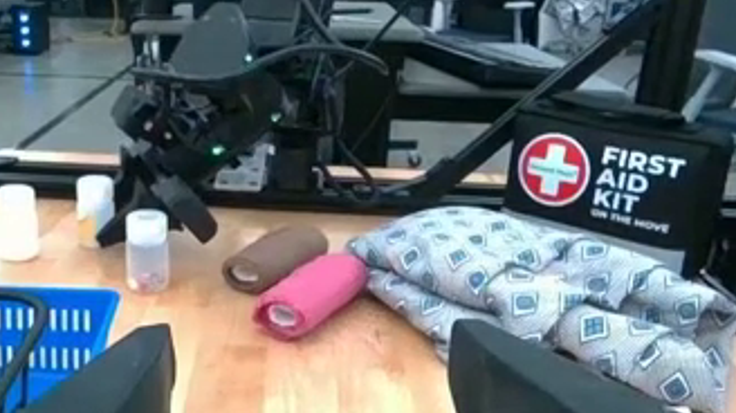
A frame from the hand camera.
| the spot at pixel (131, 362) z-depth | 8.5 cm |
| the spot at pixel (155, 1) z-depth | 115.1 cm |
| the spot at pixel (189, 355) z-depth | 47.1 cm |
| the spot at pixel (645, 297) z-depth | 53.1 cm |
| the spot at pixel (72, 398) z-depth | 7.4 cm |
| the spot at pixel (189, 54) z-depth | 55.6 cm |
